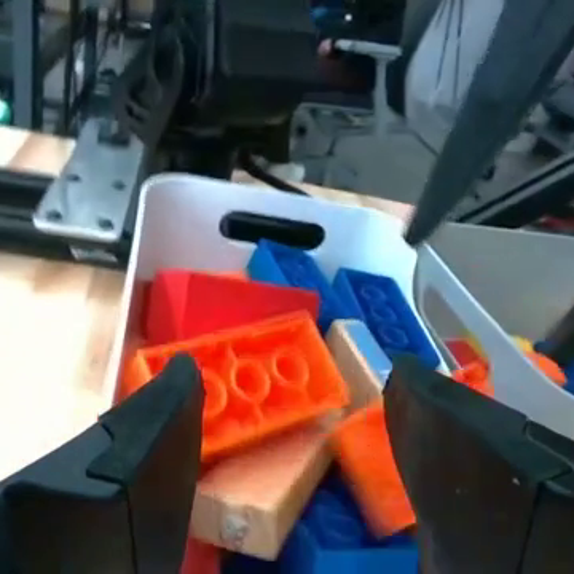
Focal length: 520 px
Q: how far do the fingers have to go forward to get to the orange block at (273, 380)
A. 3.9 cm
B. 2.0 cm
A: A
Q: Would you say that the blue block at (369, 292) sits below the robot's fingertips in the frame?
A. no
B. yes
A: A
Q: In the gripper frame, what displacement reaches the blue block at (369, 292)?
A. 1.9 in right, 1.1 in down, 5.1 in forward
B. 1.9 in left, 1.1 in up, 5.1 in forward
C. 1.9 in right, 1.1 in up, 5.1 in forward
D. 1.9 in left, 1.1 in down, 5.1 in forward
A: A
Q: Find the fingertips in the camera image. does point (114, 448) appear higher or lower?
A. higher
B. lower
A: B
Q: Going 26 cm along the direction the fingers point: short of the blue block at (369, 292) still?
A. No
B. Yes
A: A
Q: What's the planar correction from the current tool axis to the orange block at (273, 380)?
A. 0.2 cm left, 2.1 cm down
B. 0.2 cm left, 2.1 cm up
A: A
